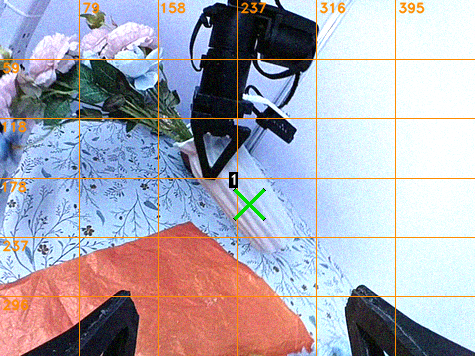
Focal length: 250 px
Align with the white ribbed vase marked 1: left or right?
right
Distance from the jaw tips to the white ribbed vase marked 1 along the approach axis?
9.3 inches
